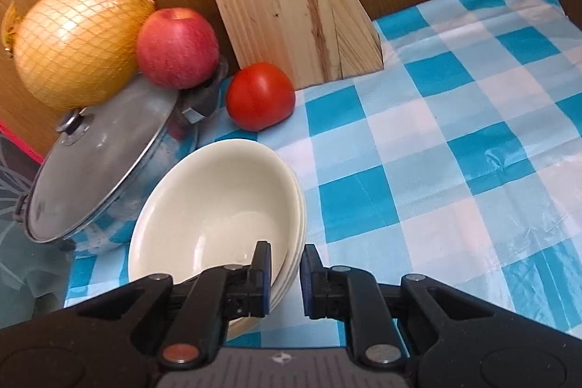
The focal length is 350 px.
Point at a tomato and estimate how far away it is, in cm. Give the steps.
Location: (261, 97)
Edge pixels: (228, 113), (289, 80)
Size in pixels = √((289 - 228)² + (113 - 80)²) = 69 px
True size ≈ 6.8 cm
Depth = focal length × true size / size in pixels = 350 × 6.8 / 69 = 34.5 cm
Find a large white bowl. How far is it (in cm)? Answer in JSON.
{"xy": [233, 195], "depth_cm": 19.6}
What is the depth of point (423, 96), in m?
0.291
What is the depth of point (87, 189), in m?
0.282
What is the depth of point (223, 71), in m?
0.325
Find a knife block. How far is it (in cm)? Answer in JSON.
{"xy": [287, 14], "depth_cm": 30.4}
